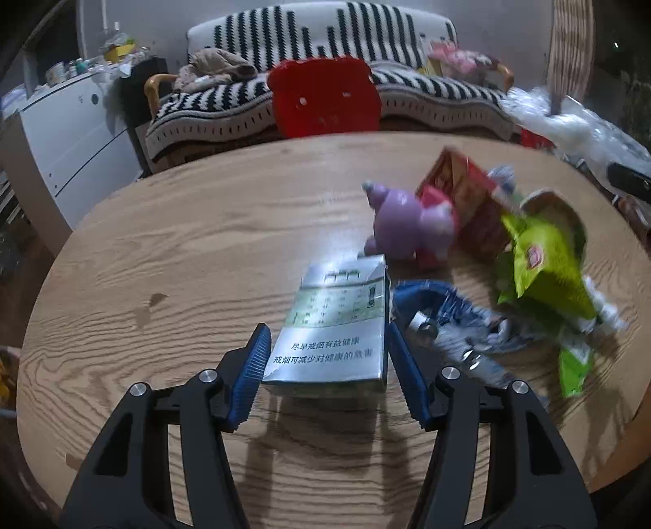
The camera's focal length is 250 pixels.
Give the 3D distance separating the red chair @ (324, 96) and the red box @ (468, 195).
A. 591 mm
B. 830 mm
A. 591 mm
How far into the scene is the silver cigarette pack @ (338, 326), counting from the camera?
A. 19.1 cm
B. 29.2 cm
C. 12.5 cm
C. 12.5 cm
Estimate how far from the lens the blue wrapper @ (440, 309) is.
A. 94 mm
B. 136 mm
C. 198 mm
B. 136 mm
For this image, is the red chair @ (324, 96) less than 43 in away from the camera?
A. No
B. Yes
B. Yes
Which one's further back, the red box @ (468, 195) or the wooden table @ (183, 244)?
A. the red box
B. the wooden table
B. the wooden table
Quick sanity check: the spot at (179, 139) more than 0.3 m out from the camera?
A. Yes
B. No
A. Yes
